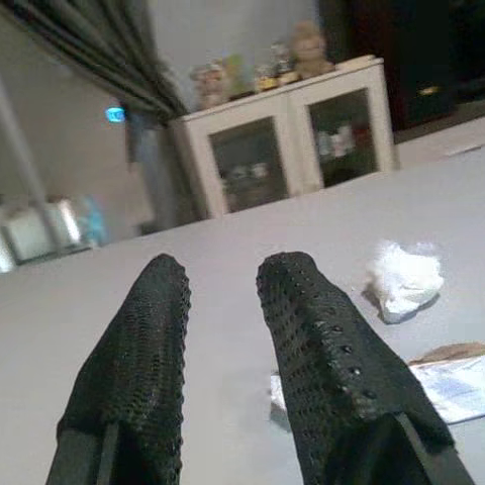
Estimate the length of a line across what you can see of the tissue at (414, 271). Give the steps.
Real size ≈ 5.2 cm
Edge pixels: (372, 289), (439, 262)
Apparent size = √((439 − 372)² + (289 − 262)²) = 72 px
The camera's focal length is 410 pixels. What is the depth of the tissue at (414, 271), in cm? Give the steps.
Depth = focal length × real size / apparent size = 410 × 5.2 / 72 = 29.6 cm
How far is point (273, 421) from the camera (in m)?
0.239
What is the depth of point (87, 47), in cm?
128.2
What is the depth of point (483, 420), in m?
0.199
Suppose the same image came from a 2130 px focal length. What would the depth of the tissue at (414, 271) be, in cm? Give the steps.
Depth = focal length × real size / apparent size = 2130 × 5.2 / 72 = 153.8 cm
